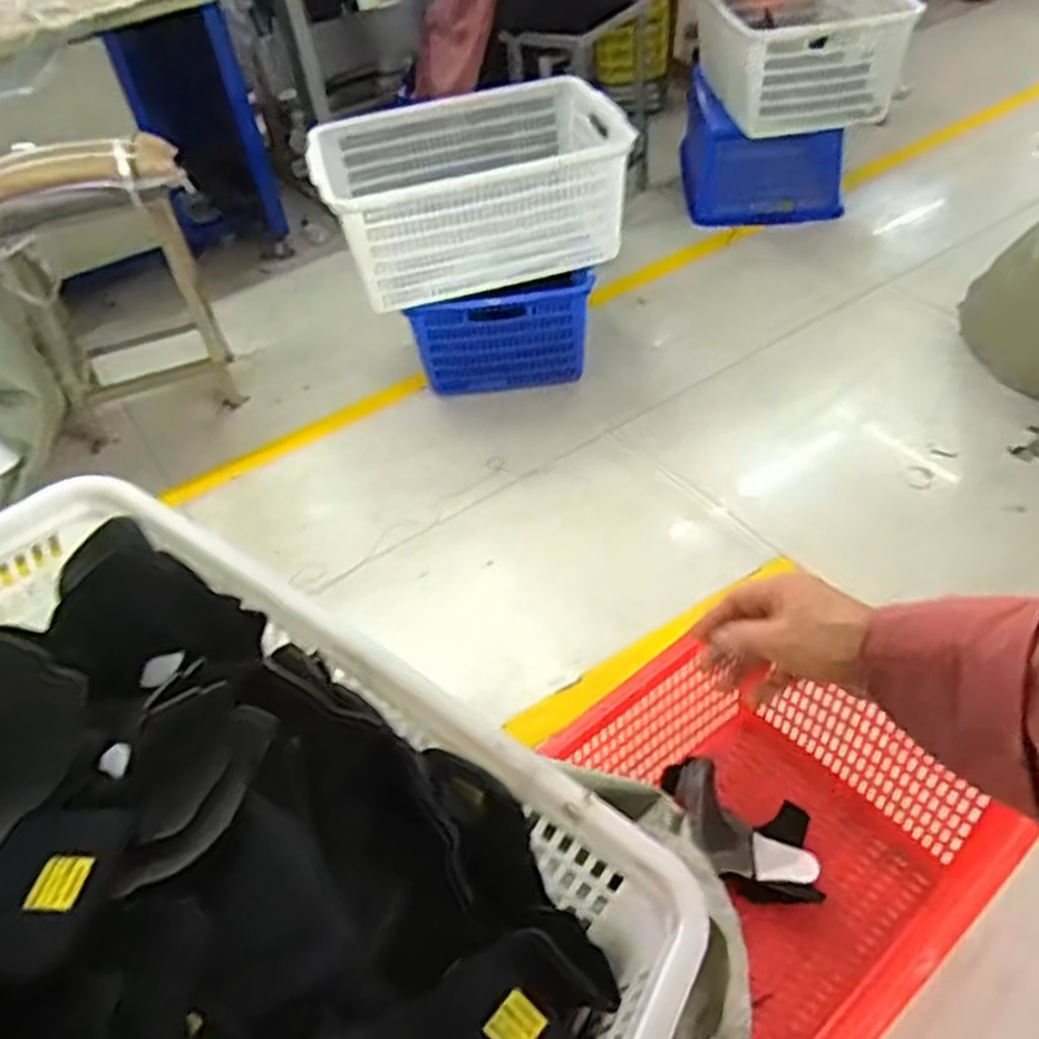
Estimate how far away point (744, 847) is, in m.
1.009
